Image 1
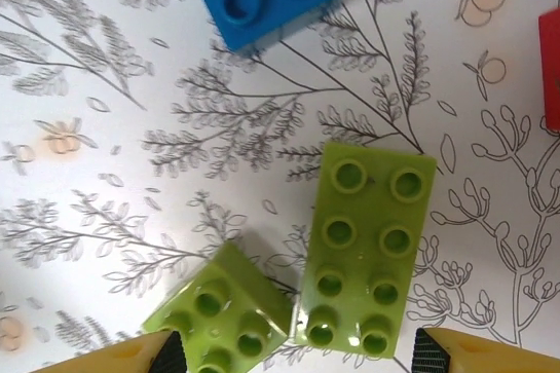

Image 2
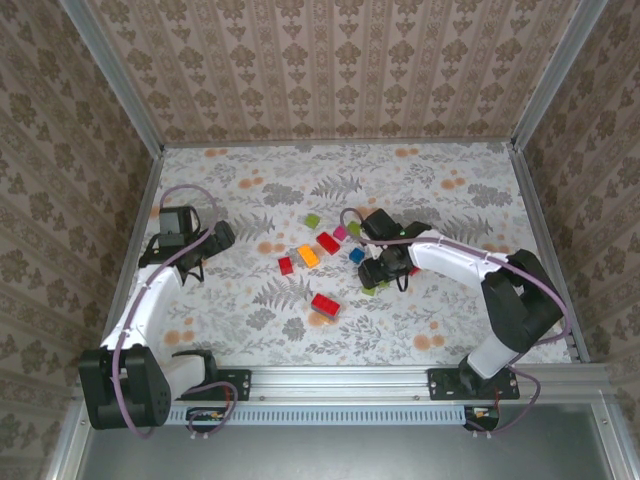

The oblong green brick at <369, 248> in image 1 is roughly 3.1 cm across.
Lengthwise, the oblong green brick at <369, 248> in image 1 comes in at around 6.2 cm.
